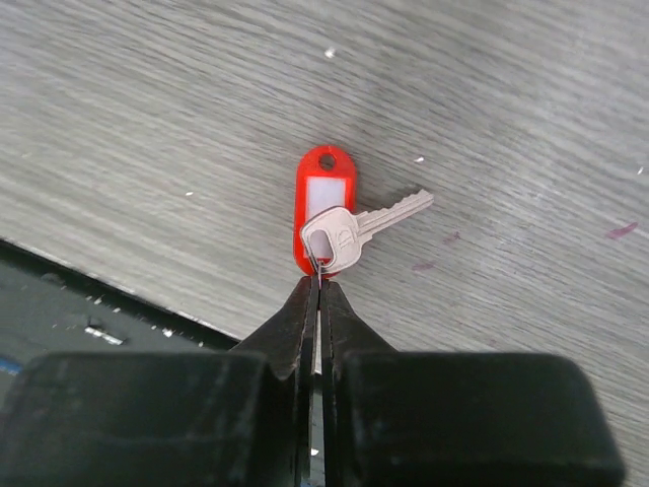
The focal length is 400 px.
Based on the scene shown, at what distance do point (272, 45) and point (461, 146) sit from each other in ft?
0.25

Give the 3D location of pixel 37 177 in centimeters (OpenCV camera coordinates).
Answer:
(-12.4, -2.8, 16.9)

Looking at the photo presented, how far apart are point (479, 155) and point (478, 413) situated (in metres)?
0.13

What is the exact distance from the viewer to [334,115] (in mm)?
145

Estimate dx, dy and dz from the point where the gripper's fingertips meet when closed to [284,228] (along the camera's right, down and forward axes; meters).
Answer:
(-0.014, -0.024, 0.013)

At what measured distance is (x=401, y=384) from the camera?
0.108 feet

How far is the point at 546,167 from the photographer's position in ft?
0.47

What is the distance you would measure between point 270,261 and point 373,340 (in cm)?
8.8

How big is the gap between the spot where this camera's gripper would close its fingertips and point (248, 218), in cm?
4.2

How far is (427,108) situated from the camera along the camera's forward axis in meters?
0.14

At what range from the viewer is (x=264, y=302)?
176 millimetres

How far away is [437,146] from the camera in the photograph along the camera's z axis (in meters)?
0.14

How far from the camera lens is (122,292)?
0.608ft

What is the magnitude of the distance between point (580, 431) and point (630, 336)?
168mm

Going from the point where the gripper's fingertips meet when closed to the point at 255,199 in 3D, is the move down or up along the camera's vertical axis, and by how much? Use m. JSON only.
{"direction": "up", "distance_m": 0.036}

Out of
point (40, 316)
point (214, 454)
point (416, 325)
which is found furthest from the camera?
point (40, 316)

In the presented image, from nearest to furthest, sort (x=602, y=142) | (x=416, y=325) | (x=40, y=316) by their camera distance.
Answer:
1. (x=602, y=142)
2. (x=416, y=325)
3. (x=40, y=316)

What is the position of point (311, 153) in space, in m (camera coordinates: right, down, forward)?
(-0.005, -0.032, 0.144)

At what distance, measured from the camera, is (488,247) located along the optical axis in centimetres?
15.5

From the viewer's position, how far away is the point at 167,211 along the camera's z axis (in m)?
0.17

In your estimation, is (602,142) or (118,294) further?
(118,294)

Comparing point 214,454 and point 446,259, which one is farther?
point 446,259

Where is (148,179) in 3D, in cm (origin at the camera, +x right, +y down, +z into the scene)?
(-7.3, -2.6, 16.3)

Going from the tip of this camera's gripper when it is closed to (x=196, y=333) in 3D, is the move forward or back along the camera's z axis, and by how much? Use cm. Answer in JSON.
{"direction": "forward", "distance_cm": 3.8}

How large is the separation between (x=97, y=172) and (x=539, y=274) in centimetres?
18.5

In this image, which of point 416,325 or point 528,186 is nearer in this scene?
point 528,186

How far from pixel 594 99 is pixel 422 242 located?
7.6 cm
